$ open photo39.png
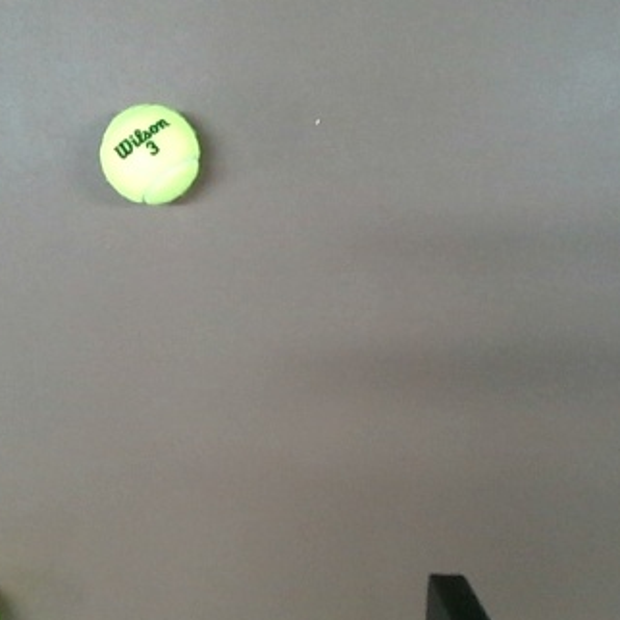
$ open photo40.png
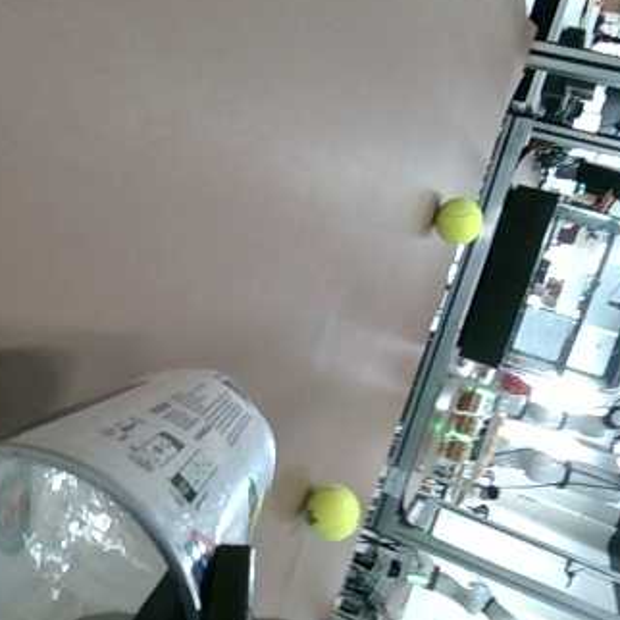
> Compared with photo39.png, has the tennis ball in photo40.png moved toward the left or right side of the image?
Right
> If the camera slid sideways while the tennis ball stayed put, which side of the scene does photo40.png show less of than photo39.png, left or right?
Right
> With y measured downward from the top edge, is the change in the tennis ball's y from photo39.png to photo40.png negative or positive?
Positive
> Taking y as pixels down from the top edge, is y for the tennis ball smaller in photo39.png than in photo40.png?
Yes
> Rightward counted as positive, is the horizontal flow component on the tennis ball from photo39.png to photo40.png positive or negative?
Positive
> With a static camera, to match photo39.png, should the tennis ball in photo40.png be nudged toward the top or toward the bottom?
Toward the top
